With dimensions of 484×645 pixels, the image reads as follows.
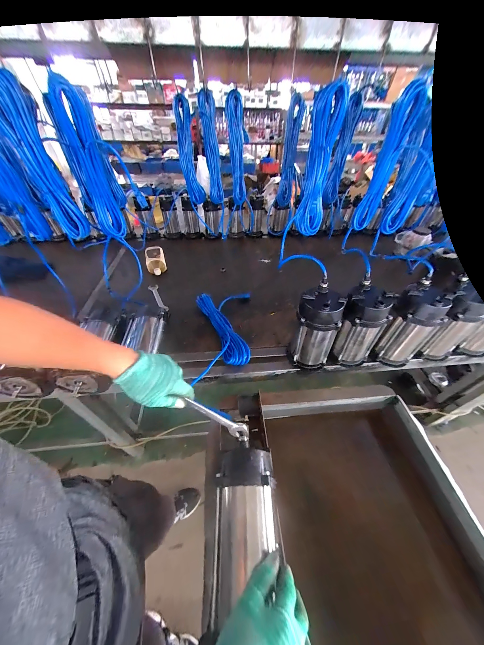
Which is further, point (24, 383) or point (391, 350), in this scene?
point (391, 350)

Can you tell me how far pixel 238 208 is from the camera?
120.2cm

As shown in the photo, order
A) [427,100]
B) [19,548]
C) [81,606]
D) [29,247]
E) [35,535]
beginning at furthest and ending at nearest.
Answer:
[29,247]
[427,100]
[81,606]
[35,535]
[19,548]

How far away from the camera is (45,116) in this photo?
2.451 feet

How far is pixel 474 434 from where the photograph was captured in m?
1.266

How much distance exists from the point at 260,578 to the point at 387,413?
614mm

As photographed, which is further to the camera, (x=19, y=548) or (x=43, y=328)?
(x=43, y=328)

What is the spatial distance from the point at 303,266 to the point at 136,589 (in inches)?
41.57

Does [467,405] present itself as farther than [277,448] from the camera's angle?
Yes

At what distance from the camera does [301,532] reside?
1.996 feet

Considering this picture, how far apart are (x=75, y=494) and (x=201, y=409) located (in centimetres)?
22.7

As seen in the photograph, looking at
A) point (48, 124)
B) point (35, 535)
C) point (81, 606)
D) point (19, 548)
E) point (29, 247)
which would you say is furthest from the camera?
point (29, 247)

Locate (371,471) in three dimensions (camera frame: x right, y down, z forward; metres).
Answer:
(0.392, 0.451, 0.650)

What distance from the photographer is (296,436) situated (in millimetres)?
698

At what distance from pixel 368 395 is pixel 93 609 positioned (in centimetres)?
70.5

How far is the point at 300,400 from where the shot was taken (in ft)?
2.123

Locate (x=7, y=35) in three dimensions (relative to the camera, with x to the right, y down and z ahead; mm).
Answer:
(-518, -634, 474)

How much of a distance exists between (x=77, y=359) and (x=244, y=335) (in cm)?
57.8

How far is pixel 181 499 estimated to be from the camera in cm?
105.8

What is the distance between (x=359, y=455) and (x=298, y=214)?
0.797 m

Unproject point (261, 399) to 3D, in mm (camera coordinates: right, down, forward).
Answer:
(57, 227, 633)

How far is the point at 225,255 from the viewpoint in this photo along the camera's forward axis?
1345 mm

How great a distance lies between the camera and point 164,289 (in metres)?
1.027
